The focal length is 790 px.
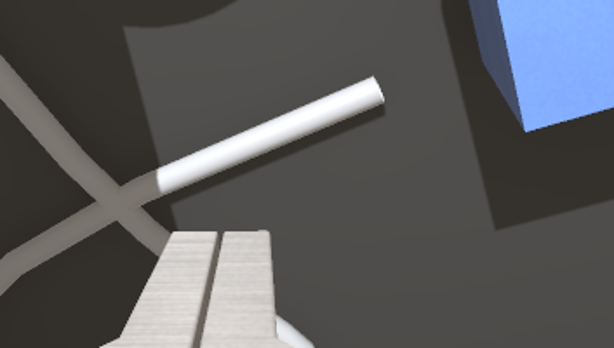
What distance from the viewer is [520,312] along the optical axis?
202 millimetres

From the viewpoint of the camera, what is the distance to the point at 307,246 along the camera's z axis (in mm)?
195

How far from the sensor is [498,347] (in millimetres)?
207

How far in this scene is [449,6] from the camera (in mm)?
170

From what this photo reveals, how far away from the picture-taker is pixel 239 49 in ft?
0.574

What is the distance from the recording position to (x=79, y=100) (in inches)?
7.10

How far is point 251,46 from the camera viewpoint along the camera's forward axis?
6.87 inches
